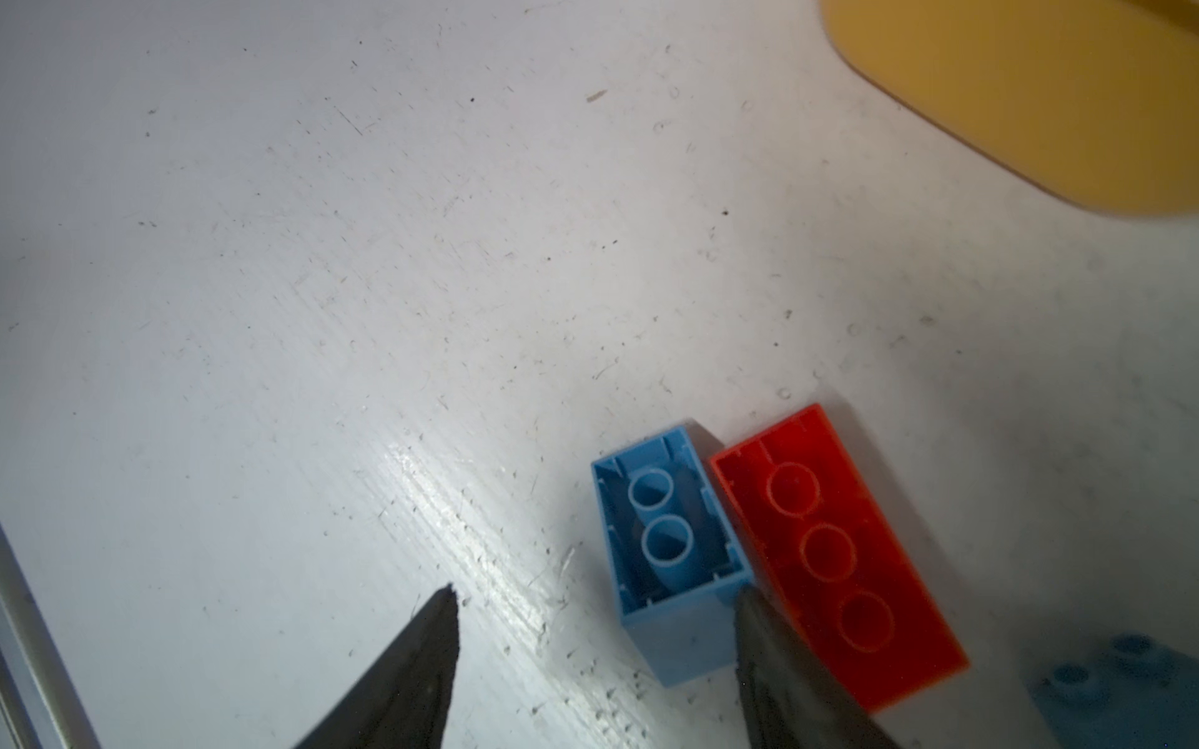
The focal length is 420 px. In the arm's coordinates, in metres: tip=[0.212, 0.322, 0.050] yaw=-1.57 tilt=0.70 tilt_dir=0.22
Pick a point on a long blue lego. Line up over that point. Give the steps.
Long blue lego: at (689, 560)
Spot straight below the gripper: (615, 567)
Offset right in the picture ≈ 0.022 m
Offset up in the picture ≈ 0.008 m
Picture right, in the arm's axes = (cos(yaw), sin(yaw)) = (cos(-1.57), sin(-1.57)) = (0.001, -1.000)
Picture up, in the arm's axes = (-sin(yaw), cos(yaw)) = (1.000, 0.001)
Move = offset right × picture right + offset up × picture up = 0.022 × (0.001, -1.000) + 0.008 × (1.000, 0.001) = (0.008, -0.022) m
Target = tip + move = (0.212, 0.322) + (0.008, -0.022) = (0.220, 0.300) m
Distance to move = √(0.008² + (-0.022)²) = 0.023 m
Lined up before the move (within 0.02 m)? 0.023 ≥ 0.02, so no
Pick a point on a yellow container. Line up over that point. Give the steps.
Yellow container: at (1063, 84)
Spot straight below the gripper: (615, 567)
Offset right in the picture ≈ 0.122 m
Offset up in the picture ≈ 0.118 m
Picture right, in the arm's axes = (cos(yaw), sin(yaw)) = (cos(-1.57), sin(-1.57)) = (0.001, -1.000)
Picture up, in the arm's axes = (-sin(yaw), cos(yaw)) = (1.000, 0.001)
Move = offset right × picture right + offset up × picture up = 0.122 × (0.001, -1.000) + 0.118 × (1.000, 0.001) = (0.118, -0.122) m
Target = tip + move = (0.212, 0.322) + (0.118, -0.122) = (0.330, 0.200) m
Distance to move = √(0.118² + (-0.122)²) = 0.170 m
Lined up before the move (within 0.02 m)? 0.170 ≥ 0.02, so no
